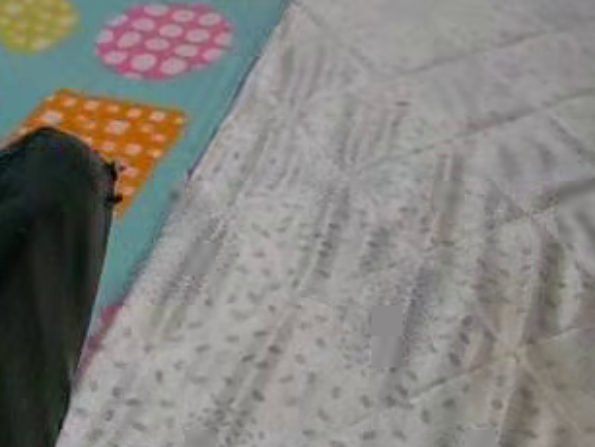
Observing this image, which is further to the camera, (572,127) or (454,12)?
(454,12)

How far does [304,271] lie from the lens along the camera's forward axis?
1.801 ft

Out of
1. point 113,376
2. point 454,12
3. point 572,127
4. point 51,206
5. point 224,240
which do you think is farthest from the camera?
point 454,12

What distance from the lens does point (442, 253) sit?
0.561m

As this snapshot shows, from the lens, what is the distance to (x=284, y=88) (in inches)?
27.37

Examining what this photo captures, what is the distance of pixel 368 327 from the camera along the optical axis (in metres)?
0.515

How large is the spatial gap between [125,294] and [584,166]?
0.368 meters

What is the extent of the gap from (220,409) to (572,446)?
20.2 centimetres

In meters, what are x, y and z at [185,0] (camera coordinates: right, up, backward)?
(-0.115, 0.229, -0.798)

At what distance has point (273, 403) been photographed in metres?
0.478

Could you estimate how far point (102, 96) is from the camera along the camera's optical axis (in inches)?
27.02

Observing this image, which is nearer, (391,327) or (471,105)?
(391,327)

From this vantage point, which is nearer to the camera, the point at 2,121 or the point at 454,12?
the point at 2,121

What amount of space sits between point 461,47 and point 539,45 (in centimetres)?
7.7

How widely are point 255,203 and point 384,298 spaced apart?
0.126m

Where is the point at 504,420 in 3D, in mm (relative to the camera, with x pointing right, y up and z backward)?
(121, -114, -471)

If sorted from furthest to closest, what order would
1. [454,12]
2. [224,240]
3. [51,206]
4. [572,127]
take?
[454,12]
[572,127]
[224,240]
[51,206]

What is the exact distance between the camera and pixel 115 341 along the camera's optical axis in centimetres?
50.8

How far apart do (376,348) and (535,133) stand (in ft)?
0.854

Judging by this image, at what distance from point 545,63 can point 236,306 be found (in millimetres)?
395

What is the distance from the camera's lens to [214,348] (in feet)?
1.656

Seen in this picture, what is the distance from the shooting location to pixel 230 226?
57.8 centimetres

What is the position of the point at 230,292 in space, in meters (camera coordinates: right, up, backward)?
(-0.045, -0.045, -0.535)
